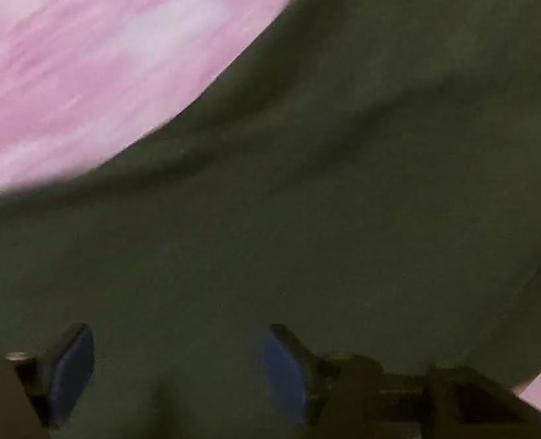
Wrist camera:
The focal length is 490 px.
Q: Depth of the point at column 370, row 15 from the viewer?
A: 27.8 centimetres
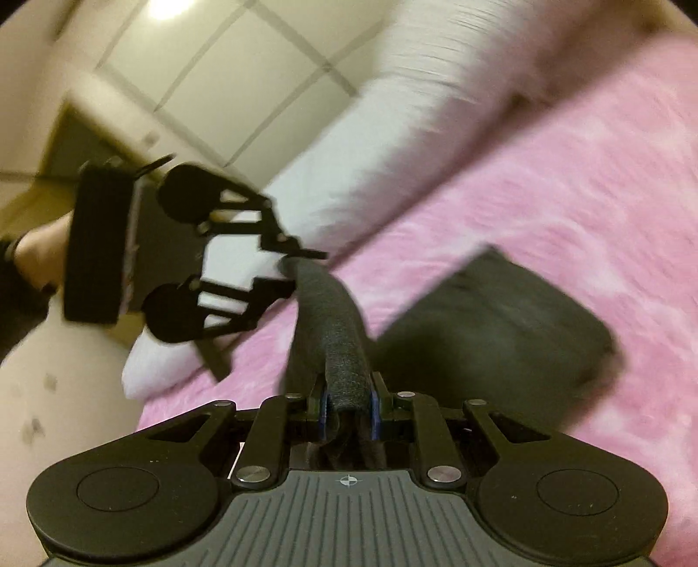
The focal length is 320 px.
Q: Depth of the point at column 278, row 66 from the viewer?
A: 141.5 centimetres
